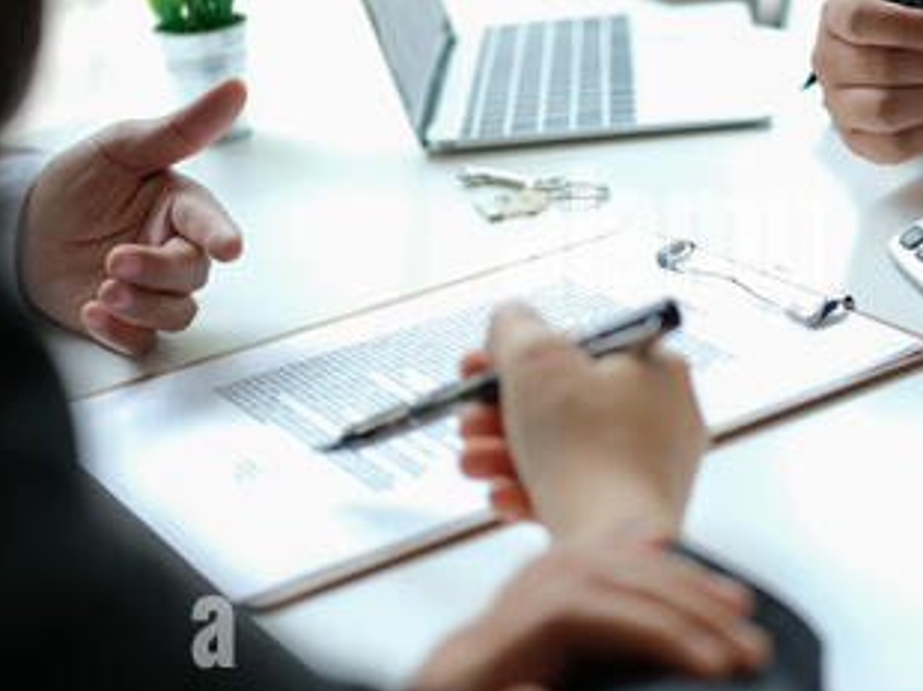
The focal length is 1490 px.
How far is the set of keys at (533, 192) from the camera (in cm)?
100.8
